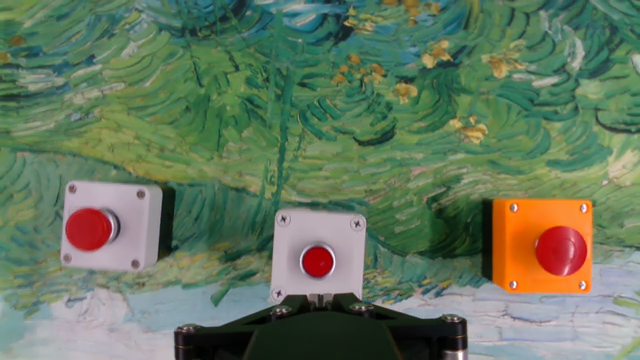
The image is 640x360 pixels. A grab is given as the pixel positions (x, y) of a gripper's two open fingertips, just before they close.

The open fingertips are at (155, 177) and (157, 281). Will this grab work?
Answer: No

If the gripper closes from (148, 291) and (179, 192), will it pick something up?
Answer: No

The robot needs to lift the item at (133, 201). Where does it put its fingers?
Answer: [[84, 176], [118, 278]]

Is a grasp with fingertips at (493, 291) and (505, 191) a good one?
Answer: Yes

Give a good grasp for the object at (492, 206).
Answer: [[496, 290], [516, 192]]

